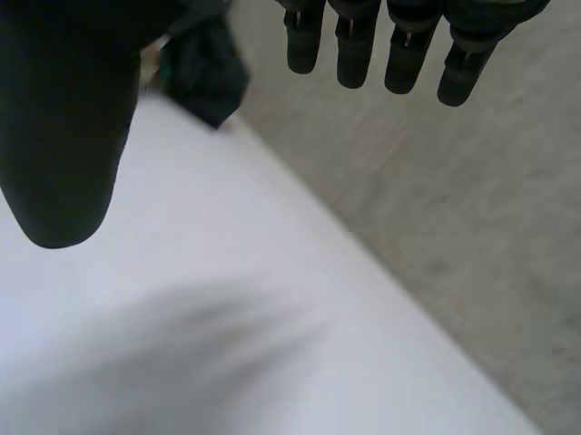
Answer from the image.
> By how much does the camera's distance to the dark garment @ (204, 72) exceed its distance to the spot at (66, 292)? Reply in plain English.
With the spot at (66, 292) set to zero depth, the dark garment @ (204, 72) sits at 43.4 centimetres.
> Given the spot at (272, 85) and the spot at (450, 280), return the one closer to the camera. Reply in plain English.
In this photo, of the spot at (272, 85) and the spot at (450, 280), the one closer to the camera is the spot at (450, 280).
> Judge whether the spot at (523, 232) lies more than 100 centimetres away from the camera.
no
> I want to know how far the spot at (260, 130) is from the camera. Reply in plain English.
The distance between the lens and the spot at (260, 130) is 82.5 centimetres.
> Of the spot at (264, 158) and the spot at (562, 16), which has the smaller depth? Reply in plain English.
Measured from the camera, the closer of the spot at (264, 158) and the spot at (562, 16) is the spot at (562, 16).
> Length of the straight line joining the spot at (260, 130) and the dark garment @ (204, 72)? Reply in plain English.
In the real scene, the spot at (260, 130) and the dark garment @ (204, 72) are separated by 21.4 centimetres, point to point.
